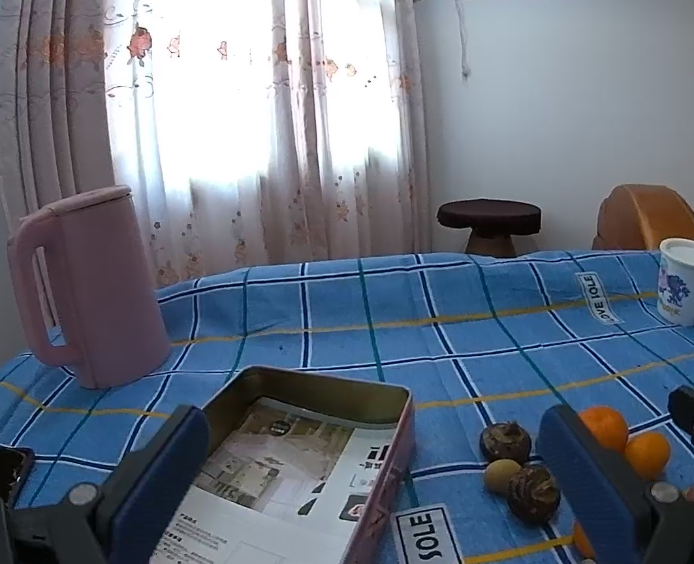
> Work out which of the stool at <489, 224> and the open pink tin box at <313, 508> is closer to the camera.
open pink tin box
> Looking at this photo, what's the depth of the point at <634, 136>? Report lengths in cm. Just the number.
186.2
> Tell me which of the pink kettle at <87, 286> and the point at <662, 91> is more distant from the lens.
point at <662, 91>
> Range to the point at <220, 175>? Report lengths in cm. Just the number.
126.8
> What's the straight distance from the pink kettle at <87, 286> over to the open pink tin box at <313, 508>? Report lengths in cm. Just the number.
32.2
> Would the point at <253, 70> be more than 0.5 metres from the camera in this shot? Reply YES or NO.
YES
